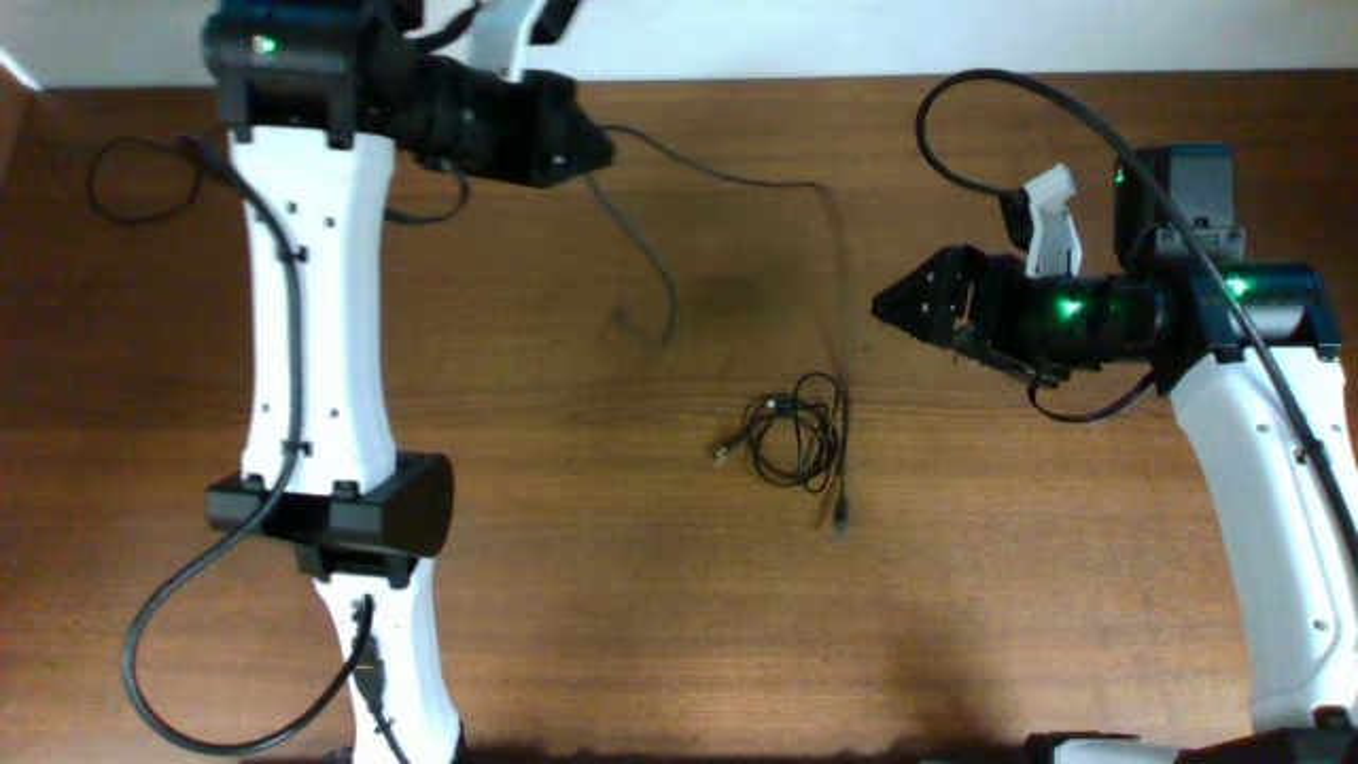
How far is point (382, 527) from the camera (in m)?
0.483
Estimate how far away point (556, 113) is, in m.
0.575
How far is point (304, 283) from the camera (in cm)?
46.2
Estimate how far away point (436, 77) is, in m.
0.542
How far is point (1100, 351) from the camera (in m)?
0.600
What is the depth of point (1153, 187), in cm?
56.5
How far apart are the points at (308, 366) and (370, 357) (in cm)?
3.8
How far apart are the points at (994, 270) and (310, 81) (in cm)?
42.1
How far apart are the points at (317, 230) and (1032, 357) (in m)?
0.448
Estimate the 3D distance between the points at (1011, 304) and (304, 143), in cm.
43.2
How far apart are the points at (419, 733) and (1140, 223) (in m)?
0.560
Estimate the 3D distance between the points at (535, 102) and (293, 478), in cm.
25.3
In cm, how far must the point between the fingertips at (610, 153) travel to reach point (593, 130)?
2.8
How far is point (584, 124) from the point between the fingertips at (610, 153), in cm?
3.8
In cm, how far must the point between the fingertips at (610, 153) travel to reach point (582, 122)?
4.1
